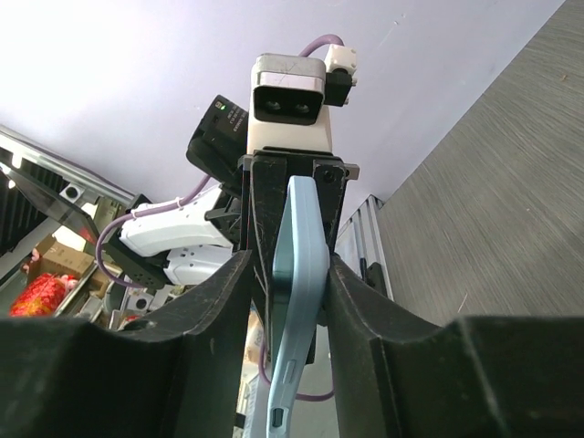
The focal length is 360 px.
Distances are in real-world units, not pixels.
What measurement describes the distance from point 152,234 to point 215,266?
0.094 metres

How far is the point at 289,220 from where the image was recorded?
0.154 m

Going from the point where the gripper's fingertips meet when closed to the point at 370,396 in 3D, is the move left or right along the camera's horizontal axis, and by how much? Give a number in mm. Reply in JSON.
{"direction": "right", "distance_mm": 17}

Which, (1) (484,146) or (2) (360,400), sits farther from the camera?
(1) (484,146)

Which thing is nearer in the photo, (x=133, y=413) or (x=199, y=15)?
(x=133, y=413)

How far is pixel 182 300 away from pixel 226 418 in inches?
1.41

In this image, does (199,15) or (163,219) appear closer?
(163,219)

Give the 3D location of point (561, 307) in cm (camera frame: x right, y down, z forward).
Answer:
(23.2, 7.7, 30.6)

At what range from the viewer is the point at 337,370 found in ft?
0.350

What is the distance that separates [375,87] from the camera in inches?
25.23

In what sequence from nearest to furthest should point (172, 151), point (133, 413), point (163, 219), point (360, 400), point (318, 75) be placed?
point (133, 413) → point (360, 400) → point (318, 75) → point (163, 219) → point (172, 151)

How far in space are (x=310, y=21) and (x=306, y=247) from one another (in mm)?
566

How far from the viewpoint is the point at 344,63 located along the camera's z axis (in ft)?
0.710

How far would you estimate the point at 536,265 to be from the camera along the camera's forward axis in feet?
1.140

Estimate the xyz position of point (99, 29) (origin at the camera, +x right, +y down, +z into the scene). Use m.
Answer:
(-0.335, -0.327, 0.612)

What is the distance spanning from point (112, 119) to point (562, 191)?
74.6 cm

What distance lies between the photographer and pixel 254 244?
25.1 centimetres

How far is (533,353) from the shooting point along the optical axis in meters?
0.032

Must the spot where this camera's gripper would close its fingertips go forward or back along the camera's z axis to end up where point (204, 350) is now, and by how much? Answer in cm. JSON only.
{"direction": "back", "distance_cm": 7.7}

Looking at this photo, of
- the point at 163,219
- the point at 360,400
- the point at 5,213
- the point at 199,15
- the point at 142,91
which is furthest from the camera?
the point at 5,213

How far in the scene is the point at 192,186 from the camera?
0.788 metres

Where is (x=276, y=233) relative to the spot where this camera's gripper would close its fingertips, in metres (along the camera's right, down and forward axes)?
(-0.008, -0.009, 0.076)

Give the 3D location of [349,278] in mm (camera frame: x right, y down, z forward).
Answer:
(18, 19, 111)

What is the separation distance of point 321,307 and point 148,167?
28.73 inches

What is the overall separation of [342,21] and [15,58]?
599 mm

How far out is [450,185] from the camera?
0.541 metres

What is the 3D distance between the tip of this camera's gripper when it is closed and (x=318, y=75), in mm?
117
